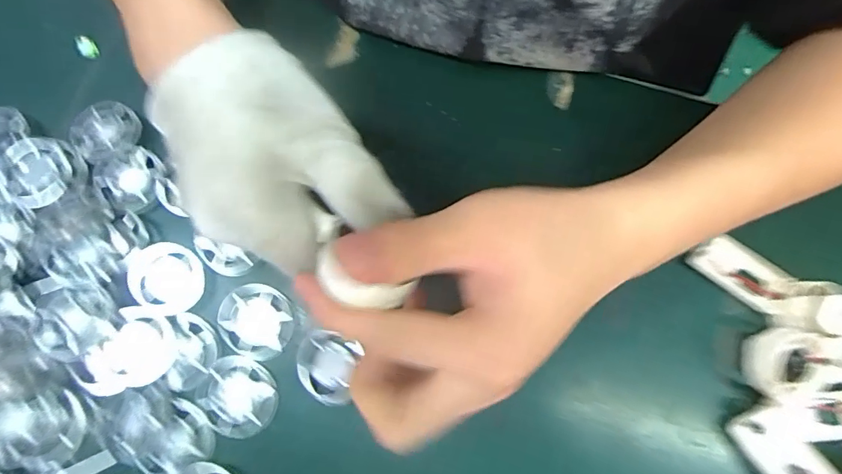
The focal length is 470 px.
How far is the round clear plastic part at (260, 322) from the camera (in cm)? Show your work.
Edges: (217, 323), (294, 323)
Actual size ≈ 4.4 cm
Apparent size = 294 - 217 = 77 px
Distance from the camera = focal length × actual size / apparent size = 470 × 4.4 / 77 = 26.9 cm
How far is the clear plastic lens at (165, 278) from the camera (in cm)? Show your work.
Edges: (126, 278), (205, 278)
Actual size ≈ 4.5 cm
Apparent size = 205 - 126 = 79 px
Distance from the camera = focal length × actual size / apparent size = 470 × 4.5 / 79 = 26.8 cm
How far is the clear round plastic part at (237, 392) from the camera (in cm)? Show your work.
Edges: (237, 355), (238, 439)
Actual size ≈ 4.6 cm
Apparent size = √((238 - 237)² + (439 - 355)²) = 84 px
Distance from the camera = focal length × actual size / apparent size = 470 × 4.6 / 84 = 25.7 cm
